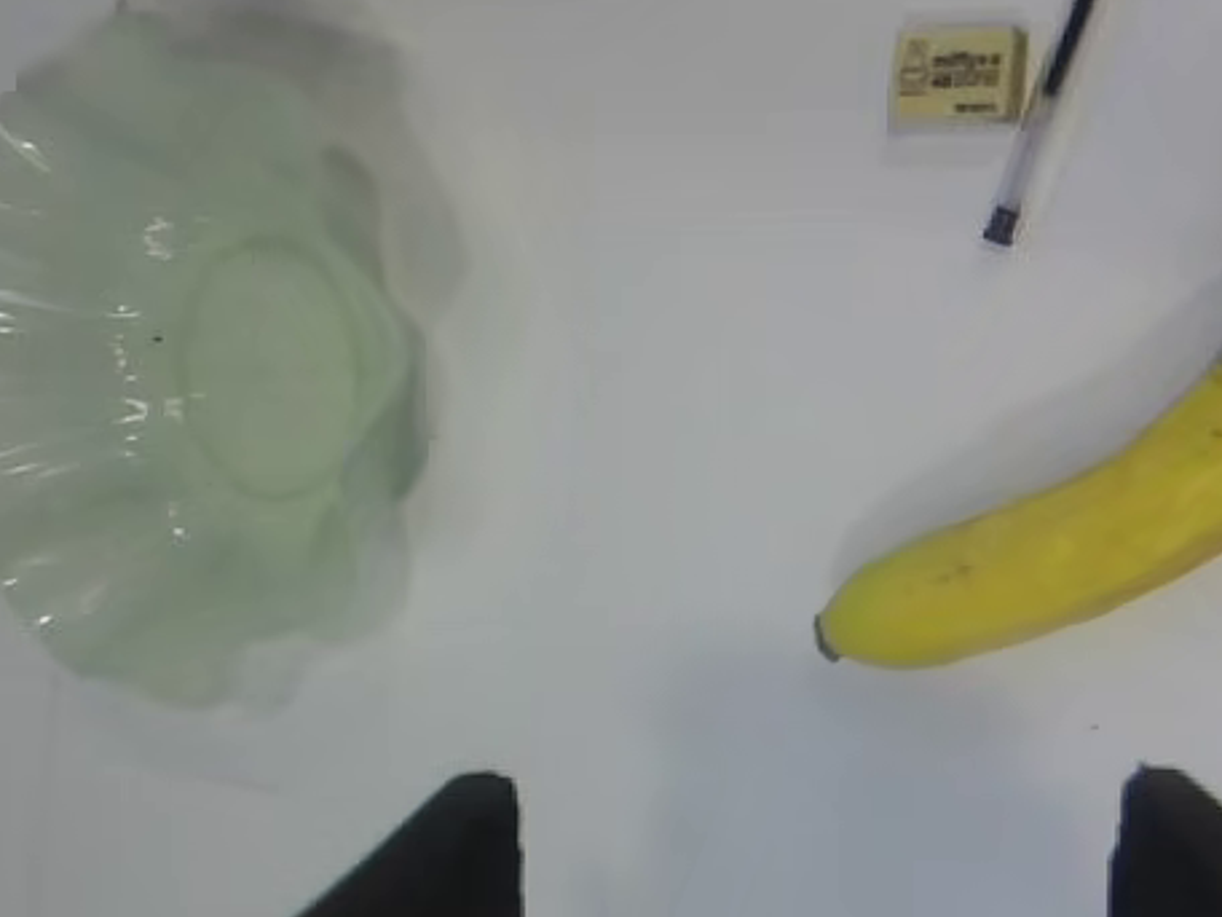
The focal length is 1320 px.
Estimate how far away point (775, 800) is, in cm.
39.1
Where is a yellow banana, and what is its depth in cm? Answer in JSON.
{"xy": [1217, 403], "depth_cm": 28.2}
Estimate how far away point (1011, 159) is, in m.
0.34
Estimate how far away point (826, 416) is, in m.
0.37
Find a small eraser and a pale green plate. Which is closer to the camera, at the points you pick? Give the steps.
Small eraser: at (955, 79), depth ≈ 32.9 cm
Pale green plate: at (38, 537), depth ≈ 47.2 cm
Depths: 32.9 < 47.2
Closer: small eraser
